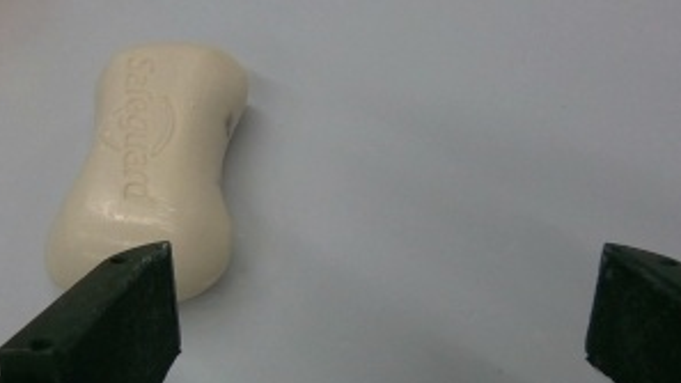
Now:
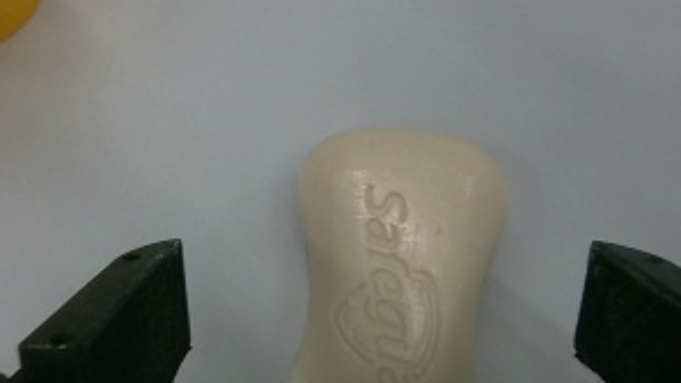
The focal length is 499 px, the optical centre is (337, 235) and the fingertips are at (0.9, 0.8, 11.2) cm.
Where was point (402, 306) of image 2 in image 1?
[146, 118]
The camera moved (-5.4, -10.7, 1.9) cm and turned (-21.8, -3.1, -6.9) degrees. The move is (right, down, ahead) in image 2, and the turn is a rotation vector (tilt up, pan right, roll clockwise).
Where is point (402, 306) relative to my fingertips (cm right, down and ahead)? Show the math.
Match in image 1: (146, 118)
Lens distortion: small
Corrected for the turn = (146, 118) rotated by (21.8, 3.1, 6.9) degrees = (173, -135)
Disparity in y = -135 − 306 = -441 px
Pixels from centre = -135 − 235 = -370 px
Depth = (focal length × move down − pixels from centre × move ahead) / disparity = (499 × (-10.7) − (-370) × 1.9) / (-441) = (-5339.3 − (-703)) / (-441) = -4636.3 / (-441) = 10.5 cm
Right of the camera = (x − centre x) × depth / focal length = (402 − 337) × 10.5 / 499 = 1.4 cm
Down from the camera = (y − centre y) × depth / focal length = (306 − 235) × 10.5 / 499 = 1.5 cm
Offset = (right, down, depth) − fingertips = (1.4, 1.5, 10.5) − (0.9, 0.8, 11.2) = (0.5, 0.7, -0.7) cm
Would closing now pinch that exact spot? yes
